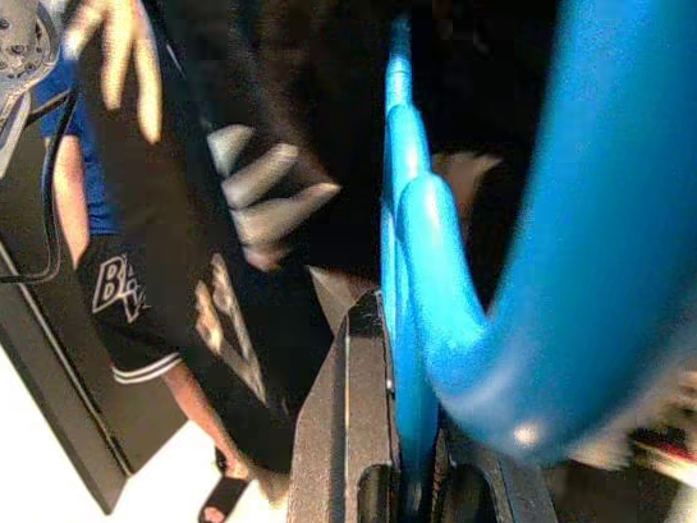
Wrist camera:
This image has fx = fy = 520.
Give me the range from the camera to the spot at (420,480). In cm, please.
Maybe 7.2 cm.
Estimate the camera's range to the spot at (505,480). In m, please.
About 0.066 m from the camera.
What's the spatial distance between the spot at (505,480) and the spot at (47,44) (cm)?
~28.8 cm
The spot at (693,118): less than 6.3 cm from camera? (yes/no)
Yes
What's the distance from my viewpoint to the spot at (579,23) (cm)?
It's roughly 4.1 cm from the lens.
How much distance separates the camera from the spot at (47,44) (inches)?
Roughly 9.9 in.
